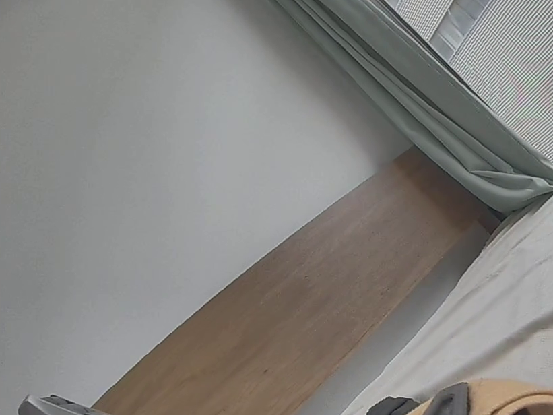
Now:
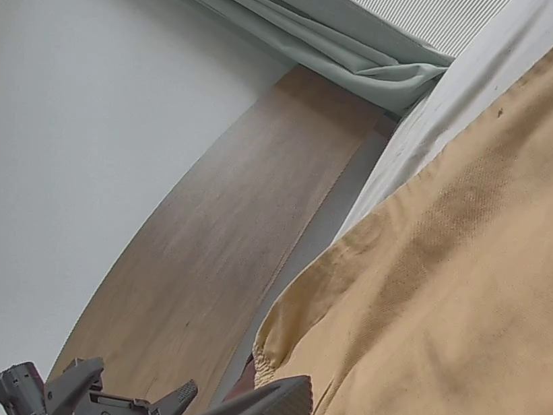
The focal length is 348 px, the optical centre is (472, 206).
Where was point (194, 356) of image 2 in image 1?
[264, 401]
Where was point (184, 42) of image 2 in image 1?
[316, 99]
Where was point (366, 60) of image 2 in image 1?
[482, 161]
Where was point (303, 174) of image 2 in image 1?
[401, 256]
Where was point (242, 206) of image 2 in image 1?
[340, 276]
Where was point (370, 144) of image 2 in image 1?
[470, 236]
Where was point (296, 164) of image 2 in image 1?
[397, 245]
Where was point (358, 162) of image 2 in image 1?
[454, 256]
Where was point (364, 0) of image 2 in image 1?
[491, 100]
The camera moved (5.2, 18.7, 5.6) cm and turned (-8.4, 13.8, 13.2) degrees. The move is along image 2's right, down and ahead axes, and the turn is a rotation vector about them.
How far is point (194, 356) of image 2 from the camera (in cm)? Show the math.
Same point in image 1: (264, 401)
Lens distortion: too large to triangulate
Estimated depth ≈ 65.6 cm
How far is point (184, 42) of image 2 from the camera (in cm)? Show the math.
Same point in image 1: (316, 99)
Lens distortion: too large to triangulate
Estimated depth ≈ 96.6 cm
